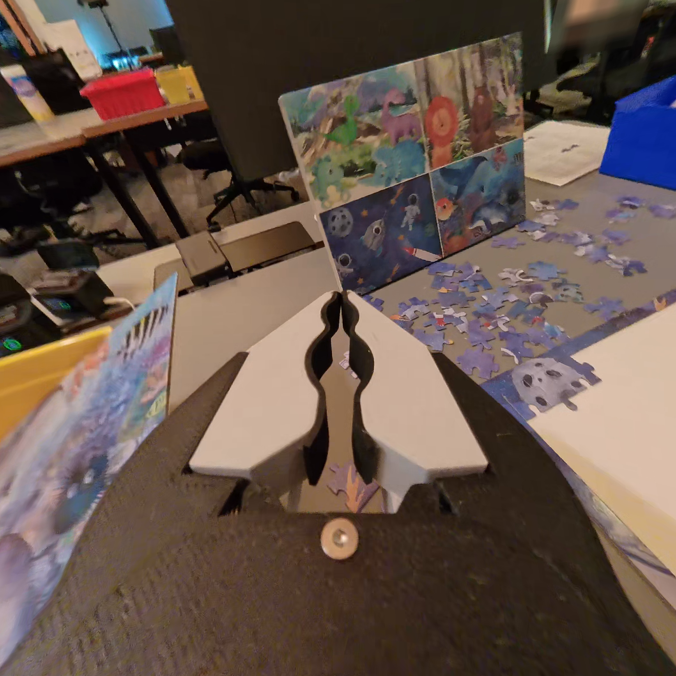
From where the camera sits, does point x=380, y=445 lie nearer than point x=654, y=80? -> Yes
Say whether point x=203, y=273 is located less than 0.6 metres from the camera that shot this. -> Yes
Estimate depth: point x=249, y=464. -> Roughly 0.07 metres.
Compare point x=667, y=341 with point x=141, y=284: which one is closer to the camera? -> Point x=667, y=341 is closest.
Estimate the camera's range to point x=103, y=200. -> 2.89 metres from the camera.
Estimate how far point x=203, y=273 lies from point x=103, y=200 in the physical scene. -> Looks like 3.34 metres.
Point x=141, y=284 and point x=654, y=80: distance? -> 2.49 metres
